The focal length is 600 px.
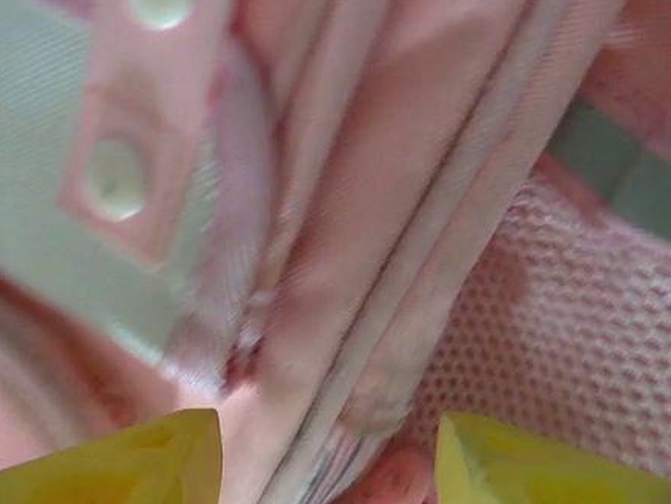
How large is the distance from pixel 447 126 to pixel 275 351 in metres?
0.049

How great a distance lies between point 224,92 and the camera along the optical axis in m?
0.089

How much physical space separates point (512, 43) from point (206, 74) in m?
0.044

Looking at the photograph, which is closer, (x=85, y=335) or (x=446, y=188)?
(x=446, y=188)

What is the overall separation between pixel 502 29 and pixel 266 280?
0.052 metres

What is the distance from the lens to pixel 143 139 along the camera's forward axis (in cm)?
9.7

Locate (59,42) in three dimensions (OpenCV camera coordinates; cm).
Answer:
(-4.6, -3.5, 9.8)

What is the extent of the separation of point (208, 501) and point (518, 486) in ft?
0.145

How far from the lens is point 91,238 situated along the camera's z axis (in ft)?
0.355

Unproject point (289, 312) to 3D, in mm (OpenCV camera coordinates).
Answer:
(-8, 10, 102)

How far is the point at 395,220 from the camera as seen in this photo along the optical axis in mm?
92

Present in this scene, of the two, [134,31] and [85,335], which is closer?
[134,31]

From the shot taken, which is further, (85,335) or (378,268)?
(85,335)

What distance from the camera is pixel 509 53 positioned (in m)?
0.081

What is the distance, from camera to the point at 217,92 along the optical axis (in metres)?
0.090

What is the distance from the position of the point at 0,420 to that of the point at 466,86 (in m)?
0.114

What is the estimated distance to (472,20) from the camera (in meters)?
0.079

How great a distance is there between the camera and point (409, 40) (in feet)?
0.270

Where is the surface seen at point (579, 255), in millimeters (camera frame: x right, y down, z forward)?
(38, 1, 95)

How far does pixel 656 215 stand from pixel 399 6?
4.6 centimetres

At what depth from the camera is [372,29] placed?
0.082 metres
